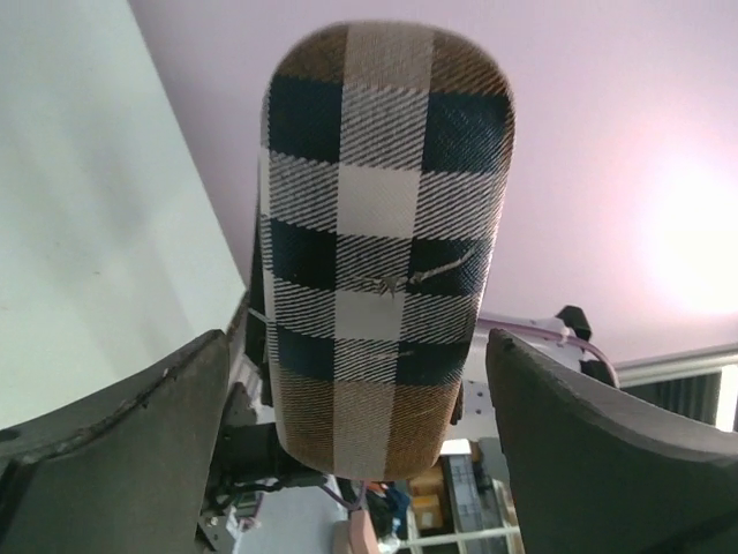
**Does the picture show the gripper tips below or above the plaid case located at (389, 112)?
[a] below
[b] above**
a

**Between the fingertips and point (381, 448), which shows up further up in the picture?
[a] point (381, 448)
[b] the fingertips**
b

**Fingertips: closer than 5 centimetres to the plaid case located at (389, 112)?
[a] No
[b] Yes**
a

